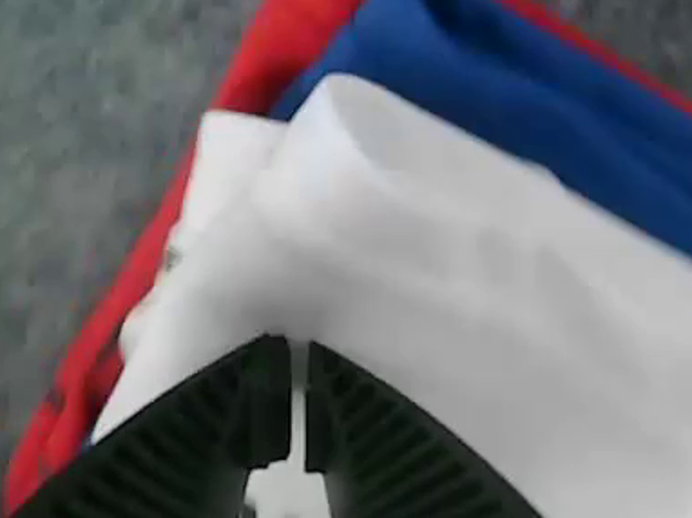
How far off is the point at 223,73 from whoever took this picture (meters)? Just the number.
0.150
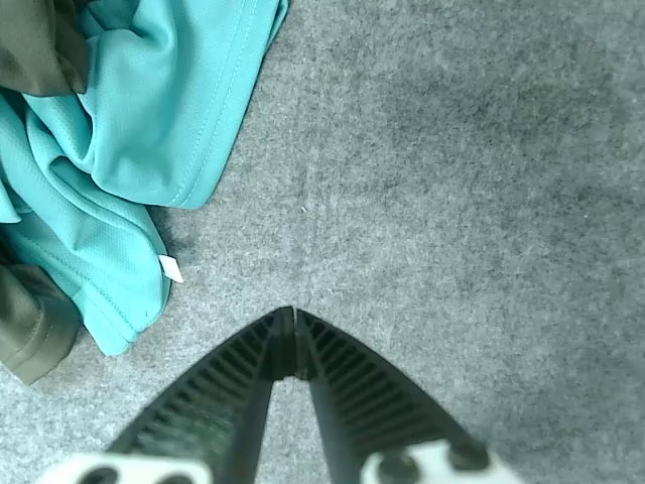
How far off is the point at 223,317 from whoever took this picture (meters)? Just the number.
0.240
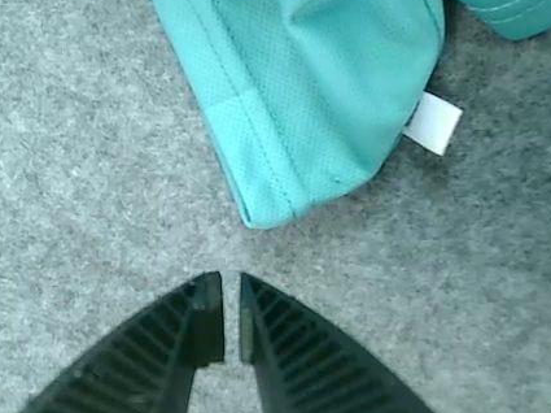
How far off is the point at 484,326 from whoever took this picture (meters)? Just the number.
0.186
